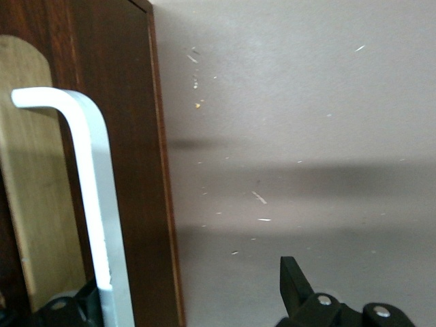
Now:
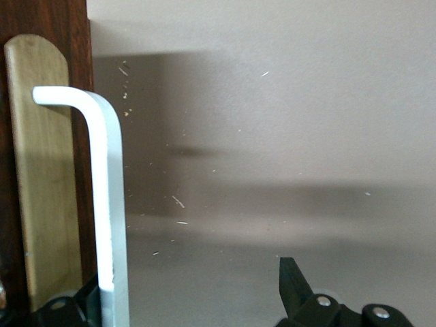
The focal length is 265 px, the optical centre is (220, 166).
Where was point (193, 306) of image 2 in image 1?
[277, 307]
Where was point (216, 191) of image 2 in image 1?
[303, 184]
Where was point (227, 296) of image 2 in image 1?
hidden
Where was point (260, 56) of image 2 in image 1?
[354, 27]
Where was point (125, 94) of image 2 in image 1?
[196, 83]
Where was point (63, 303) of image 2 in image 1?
on the gripper
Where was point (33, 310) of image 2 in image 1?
on the gripper
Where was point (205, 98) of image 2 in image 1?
[288, 81]
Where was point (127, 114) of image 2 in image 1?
[198, 105]
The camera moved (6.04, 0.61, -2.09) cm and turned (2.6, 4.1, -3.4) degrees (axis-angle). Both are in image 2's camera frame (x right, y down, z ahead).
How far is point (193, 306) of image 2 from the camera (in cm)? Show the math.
Same point in image 1: (277, 307)
Lens distortion: small
Corrected for the turn = (277, 307) rotated by (-2.6, -4.1, 3.4) degrees = (250, 324)
Parallax in x = 250 - 193 = 57 px
Pixels from centre = 250 - 220 = 30 px
Depth = (focal length * move right - pixels from centre * move ahead) / parallax = (265 * 6.04 - 30 * (-2.09)) / 57 = (1600.6 - (-62.7)) / 57 = 1663.3 / 57 = 29.2 cm
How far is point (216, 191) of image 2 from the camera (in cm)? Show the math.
Same point in image 1: (303, 184)
Lens distortion: small
Corrected for the turn = (303, 184) rotated by (-2.6, -4.1, 3.4) degrees = (281, 200)
Parallax in x = 281 - 216 = 65 px
Pixels from centre = 281 - 220 = 61 px
Depth = (focal length * move right - pixels from centre * move ahead) / parallax = (265 * 6.04 - 61 * (-2.09)) / 65 = (1600.6 - (-127.49)) / 65 = 1728.09 / 65 = 26.6 cm
